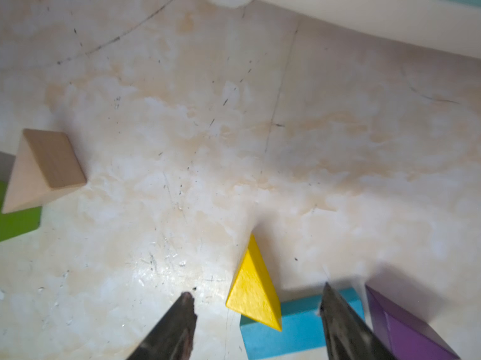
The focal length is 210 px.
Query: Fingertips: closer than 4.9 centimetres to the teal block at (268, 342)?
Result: No
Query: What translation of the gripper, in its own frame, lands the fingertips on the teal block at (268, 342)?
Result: 0.6 centimetres right, then 8.2 centimetres down, then 2.9 centimetres forward
